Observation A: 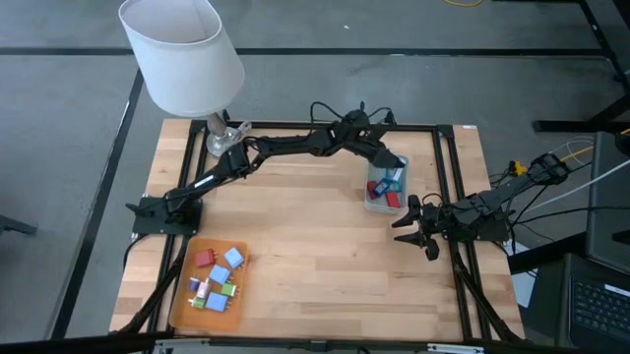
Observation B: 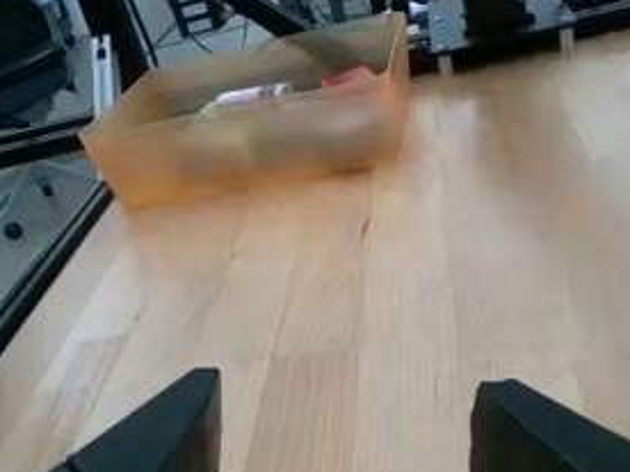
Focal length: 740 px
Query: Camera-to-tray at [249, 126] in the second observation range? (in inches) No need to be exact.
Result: about 22 inches
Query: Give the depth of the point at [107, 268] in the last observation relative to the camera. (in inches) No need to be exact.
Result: about 21 inches
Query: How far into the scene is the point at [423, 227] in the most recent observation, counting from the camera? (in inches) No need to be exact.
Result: about 18 inches
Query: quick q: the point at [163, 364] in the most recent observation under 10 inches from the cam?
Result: no
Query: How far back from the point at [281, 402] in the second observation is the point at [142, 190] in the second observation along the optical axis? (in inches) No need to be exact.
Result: about 10 inches
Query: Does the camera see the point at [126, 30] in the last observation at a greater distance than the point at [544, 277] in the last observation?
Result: yes
